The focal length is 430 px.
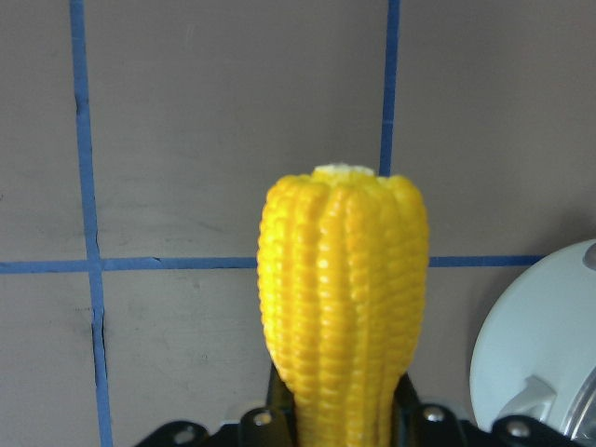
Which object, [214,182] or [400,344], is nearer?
[400,344]

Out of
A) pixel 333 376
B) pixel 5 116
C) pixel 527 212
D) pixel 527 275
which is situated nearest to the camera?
pixel 333 376

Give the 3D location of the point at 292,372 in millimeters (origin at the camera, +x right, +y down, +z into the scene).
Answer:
(-3, 43, 123)

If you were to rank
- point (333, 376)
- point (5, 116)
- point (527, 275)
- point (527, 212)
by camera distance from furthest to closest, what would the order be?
point (527, 212), point (527, 275), point (5, 116), point (333, 376)

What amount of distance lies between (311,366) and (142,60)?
0.291 meters

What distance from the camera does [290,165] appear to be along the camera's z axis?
355 mm

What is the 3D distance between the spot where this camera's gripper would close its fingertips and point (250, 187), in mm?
220

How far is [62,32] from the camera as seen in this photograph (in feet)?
1.041

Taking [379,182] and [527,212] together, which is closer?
[379,182]

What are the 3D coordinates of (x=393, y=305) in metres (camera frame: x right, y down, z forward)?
(0.025, 0.023, 0.120)

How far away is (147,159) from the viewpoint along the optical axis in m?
0.342

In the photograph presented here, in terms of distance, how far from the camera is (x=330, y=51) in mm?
341

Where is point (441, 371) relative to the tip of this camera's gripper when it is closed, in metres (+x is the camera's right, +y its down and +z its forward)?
(0.120, 0.082, 0.247)

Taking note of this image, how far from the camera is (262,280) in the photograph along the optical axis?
12.7 cm

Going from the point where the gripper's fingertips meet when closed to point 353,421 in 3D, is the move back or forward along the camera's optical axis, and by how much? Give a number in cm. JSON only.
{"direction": "back", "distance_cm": 3.9}

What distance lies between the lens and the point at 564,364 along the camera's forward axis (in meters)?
0.282

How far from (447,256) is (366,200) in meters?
0.296

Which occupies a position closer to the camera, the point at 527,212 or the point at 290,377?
the point at 290,377

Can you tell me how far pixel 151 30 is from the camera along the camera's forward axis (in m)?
0.324

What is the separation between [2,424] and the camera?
37.1 cm

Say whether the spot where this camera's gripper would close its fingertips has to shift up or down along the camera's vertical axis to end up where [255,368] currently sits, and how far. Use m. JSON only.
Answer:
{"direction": "down", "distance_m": 0.072}

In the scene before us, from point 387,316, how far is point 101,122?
0.976ft

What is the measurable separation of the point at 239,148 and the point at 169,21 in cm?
10.7

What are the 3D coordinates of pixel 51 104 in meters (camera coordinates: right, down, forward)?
(-0.190, -0.090, 0.326)

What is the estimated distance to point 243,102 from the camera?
0.341 m

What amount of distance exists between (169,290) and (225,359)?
0.265 feet

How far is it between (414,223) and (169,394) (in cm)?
33.8
